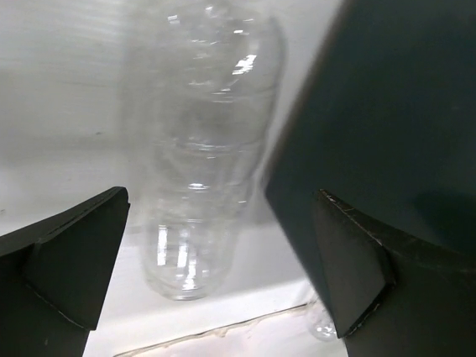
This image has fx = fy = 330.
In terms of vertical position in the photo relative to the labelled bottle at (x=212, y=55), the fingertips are further down.
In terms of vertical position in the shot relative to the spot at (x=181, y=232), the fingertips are further up.
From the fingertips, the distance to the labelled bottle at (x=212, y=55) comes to 7.9 cm.
